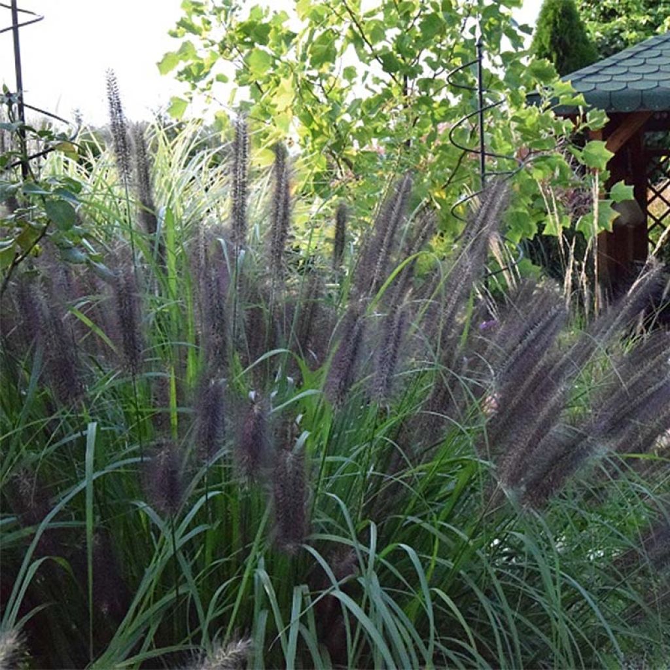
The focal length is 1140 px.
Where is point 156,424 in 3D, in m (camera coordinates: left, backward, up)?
(0.32, -2.02, -0.16)

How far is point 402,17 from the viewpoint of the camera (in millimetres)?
4109

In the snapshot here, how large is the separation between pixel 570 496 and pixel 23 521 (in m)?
1.01

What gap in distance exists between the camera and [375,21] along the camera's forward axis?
4098 millimetres

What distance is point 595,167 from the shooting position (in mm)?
4367

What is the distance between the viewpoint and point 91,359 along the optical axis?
7.22 ft

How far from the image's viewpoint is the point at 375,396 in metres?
1.66

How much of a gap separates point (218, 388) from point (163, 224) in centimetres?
103

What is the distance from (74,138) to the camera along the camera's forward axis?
10.5 feet

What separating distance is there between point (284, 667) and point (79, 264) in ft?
3.10

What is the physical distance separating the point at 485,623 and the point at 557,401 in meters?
0.45

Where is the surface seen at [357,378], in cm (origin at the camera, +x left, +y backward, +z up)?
(-4, -187, -7)

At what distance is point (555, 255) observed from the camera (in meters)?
9.35

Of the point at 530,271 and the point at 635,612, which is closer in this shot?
the point at 635,612

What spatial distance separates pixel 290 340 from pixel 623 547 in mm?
732

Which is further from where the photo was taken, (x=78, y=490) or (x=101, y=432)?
(x=101, y=432)

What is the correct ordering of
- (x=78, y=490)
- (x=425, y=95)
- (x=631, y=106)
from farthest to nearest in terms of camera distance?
(x=631, y=106)
(x=425, y=95)
(x=78, y=490)

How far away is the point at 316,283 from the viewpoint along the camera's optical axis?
7.26 feet

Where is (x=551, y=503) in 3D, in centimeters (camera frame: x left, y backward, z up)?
(-39, -203, -30)

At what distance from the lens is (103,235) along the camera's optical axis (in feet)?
9.50

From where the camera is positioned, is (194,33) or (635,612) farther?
(194,33)

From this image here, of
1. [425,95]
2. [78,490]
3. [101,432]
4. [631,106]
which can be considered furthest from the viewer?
[631,106]

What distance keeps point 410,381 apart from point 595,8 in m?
20.0
